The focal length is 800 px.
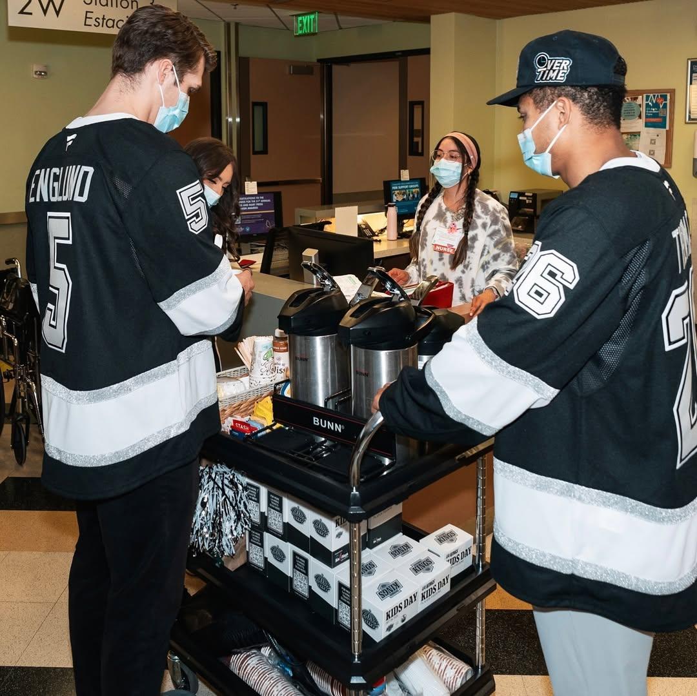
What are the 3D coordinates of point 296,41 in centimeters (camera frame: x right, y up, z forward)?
(-58, 342, 890)

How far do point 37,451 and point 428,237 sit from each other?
233 centimetres

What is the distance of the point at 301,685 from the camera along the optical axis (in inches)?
82.3

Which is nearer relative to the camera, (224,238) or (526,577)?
(526,577)

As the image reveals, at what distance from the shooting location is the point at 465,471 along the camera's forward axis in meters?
2.55

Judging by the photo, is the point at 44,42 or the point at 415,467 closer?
the point at 415,467

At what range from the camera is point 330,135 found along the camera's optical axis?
30.6 ft

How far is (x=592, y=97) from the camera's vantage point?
1.33 m

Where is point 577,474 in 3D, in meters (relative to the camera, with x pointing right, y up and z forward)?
(0.39, -0.21, 1.34)

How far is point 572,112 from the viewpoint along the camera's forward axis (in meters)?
1.34

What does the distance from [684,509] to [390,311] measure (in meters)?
0.68

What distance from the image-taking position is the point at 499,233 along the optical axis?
334cm

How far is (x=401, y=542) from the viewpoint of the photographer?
6.44ft

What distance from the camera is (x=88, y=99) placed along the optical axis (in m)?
6.90

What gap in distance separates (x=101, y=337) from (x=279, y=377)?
0.68 m

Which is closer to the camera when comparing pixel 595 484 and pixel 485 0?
pixel 595 484

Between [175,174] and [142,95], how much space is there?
25 cm

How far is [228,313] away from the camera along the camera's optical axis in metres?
1.64

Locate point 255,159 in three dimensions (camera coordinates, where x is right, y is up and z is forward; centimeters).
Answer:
(-101, 204, 861)

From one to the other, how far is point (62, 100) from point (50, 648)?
537 centimetres

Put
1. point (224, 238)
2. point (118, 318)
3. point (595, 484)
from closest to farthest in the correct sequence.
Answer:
point (595, 484) < point (118, 318) < point (224, 238)

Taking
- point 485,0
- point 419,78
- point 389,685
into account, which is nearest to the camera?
point 389,685

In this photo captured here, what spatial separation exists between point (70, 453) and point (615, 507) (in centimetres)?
106
